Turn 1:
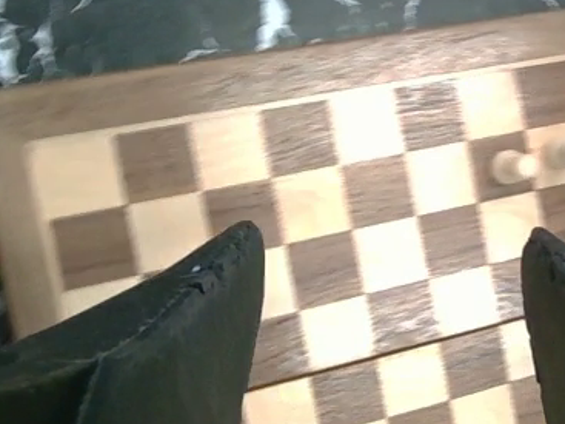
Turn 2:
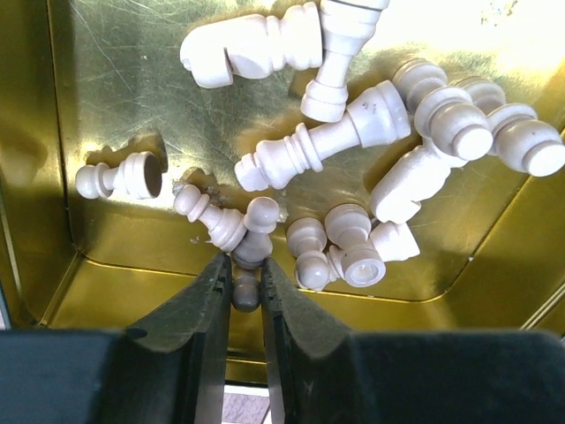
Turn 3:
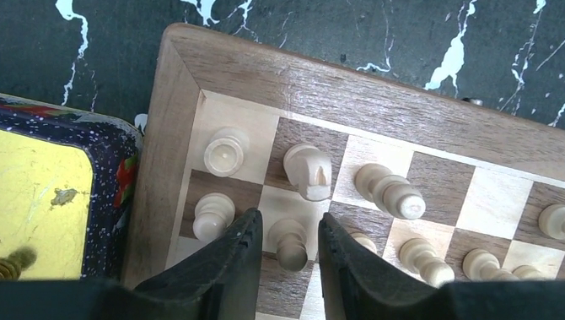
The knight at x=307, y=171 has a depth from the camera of 11.8 centimeters.
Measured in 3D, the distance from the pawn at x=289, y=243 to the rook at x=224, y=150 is 4.8 centimeters.
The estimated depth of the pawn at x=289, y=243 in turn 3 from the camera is 14.5 centimeters.
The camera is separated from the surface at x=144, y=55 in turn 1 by 31.4 centimeters.
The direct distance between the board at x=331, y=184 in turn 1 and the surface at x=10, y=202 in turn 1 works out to 13.1 centimeters.
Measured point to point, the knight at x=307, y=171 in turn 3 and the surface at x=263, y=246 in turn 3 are 5.6 centimeters apart.
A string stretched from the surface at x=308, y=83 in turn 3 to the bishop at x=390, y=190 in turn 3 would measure 5.6 centimeters.
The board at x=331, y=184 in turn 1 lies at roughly 29.9 centimeters from the camera.
